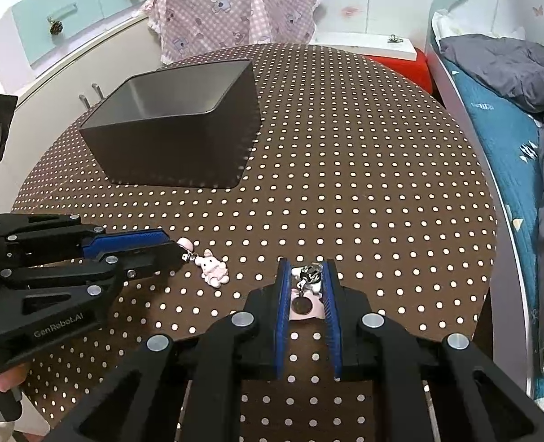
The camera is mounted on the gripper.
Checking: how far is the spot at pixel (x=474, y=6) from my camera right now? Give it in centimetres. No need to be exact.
86
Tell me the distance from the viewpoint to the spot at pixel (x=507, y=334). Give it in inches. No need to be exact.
15
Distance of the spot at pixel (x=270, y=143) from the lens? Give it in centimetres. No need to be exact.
24
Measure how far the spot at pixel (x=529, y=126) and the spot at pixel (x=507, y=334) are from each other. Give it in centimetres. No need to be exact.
72
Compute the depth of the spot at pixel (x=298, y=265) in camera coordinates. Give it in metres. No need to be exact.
0.16
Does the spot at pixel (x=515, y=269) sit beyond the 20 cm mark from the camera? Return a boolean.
true
